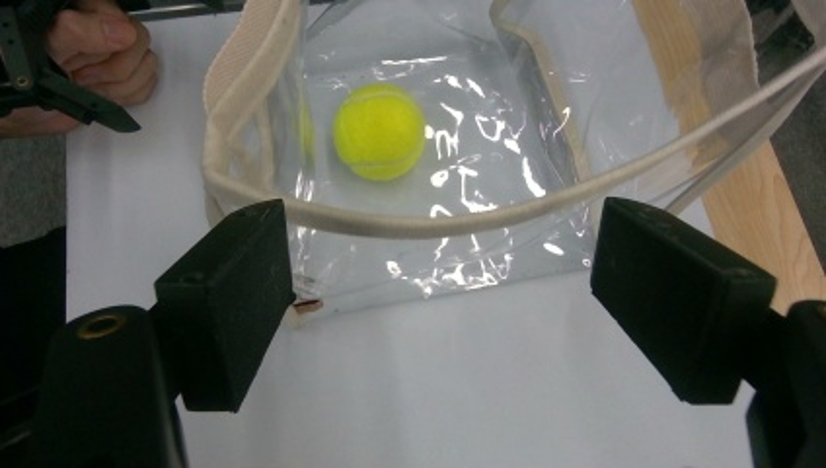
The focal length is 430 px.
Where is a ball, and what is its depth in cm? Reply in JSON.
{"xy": [380, 133], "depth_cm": 28.7}
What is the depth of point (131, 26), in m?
0.276
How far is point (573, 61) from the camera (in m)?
0.368
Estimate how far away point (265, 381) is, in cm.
29.7
